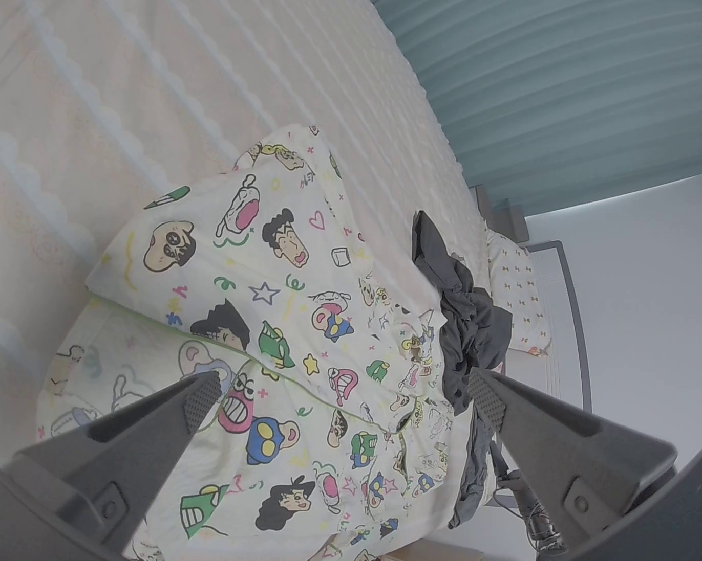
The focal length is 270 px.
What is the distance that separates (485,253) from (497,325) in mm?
763

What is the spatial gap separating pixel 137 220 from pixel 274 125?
0.198 metres

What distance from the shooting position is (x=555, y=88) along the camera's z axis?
0.931m

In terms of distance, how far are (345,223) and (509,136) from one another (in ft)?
4.846

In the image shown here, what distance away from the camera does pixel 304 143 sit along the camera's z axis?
27.8cm

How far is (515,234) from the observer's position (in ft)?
5.155

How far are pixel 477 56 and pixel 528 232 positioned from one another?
1.189m

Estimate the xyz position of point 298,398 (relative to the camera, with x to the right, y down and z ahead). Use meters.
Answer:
(-0.049, 0.114, 0.244)

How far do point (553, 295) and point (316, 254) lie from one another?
1577mm

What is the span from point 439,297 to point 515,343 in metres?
0.864

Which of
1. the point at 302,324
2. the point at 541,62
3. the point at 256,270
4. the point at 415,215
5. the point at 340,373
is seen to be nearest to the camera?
the point at 256,270

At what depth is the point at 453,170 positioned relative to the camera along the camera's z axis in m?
1.042

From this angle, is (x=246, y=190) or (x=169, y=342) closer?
(x=169, y=342)

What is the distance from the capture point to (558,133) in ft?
3.690

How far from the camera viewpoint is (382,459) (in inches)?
13.62

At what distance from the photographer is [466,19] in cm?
79.2

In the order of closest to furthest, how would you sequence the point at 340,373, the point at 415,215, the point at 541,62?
the point at 340,373 < the point at 415,215 < the point at 541,62

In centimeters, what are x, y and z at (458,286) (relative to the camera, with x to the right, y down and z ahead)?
(23.8, 1.6, 57.0)

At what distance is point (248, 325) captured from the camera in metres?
0.214

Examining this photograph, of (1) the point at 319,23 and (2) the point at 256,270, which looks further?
(1) the point at 319,23

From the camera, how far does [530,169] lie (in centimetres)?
143.8

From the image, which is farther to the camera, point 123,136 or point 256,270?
point 256,270

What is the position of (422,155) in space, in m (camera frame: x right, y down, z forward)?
(0.211, -0.358, 0.700)
